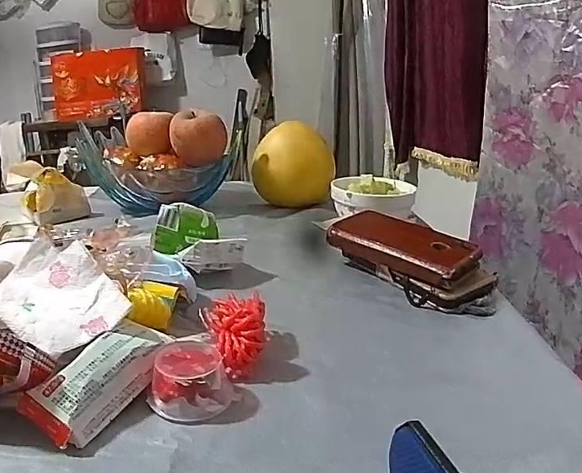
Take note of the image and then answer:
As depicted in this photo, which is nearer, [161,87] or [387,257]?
[387,257]

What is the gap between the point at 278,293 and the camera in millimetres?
469

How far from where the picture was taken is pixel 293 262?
21.25 inches

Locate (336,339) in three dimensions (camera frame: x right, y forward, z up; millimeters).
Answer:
(37, 389, -81)

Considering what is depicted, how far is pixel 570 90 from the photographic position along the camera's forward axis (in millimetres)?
543

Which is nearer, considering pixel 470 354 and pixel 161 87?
pixel 470 354

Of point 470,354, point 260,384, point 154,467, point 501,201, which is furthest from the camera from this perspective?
point 501,201

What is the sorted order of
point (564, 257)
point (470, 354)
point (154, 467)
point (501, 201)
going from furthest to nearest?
point (501, 201) → point (564, 257) → point (470, 354) → point (154, 467)

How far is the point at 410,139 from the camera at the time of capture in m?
1.242

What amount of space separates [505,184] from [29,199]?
745 millimetres

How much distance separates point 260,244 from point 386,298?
0.189 metres

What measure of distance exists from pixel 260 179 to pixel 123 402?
1.625ft

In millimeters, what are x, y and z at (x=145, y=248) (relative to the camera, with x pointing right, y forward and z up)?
(-135, 448, -11)

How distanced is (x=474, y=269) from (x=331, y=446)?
27.0cm

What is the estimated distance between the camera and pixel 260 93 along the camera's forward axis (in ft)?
8.325

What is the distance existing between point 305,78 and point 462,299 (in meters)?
2.165

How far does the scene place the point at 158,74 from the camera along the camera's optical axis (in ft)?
7.843

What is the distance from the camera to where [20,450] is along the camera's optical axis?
9.53 inches

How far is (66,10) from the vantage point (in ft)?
7.572

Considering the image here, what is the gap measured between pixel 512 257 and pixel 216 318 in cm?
53.4

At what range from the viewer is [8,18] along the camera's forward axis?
2.264 m

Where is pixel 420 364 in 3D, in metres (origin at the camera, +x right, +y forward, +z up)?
(0.101, 0.358, -0.093)

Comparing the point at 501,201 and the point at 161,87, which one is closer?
the point at 501,201
